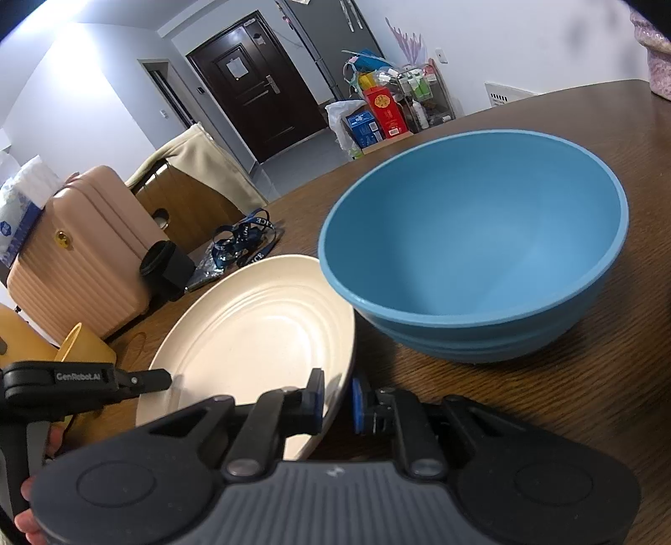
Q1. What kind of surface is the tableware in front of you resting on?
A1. A dark brown wooden table

Q2. Find the distance between the large blue bowl near (474, 247) and the spot at pixel (511, 293). Give it in centimetres.
A2. 4.0 centimeters.

Q3. The large blue bowl near (474, 247) — depth? Give it in centimetres.
A3. 18.4 centimeters.

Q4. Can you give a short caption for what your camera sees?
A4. Gripper holding a plate near a bowl

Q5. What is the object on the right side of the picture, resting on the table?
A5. It is a blue bowl.

Q6. Which of the spot at pixel (511, 293) and the spot at pixel (90, 441) is at the front, depth-wise?
A6. The spot at pixel (511, 293).

